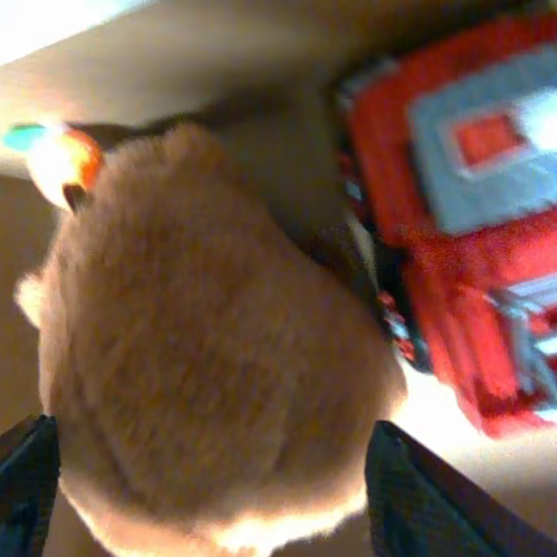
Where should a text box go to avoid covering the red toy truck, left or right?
Left
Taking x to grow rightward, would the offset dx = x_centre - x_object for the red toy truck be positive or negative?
Negative
